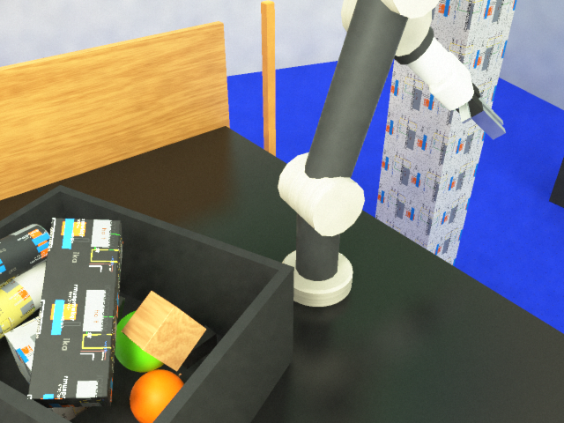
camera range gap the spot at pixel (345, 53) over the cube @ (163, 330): 116 mm
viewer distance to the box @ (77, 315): 551 mm
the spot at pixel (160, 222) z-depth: 741 mm
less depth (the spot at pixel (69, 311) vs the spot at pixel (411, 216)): the spot at pixel (69, 311)
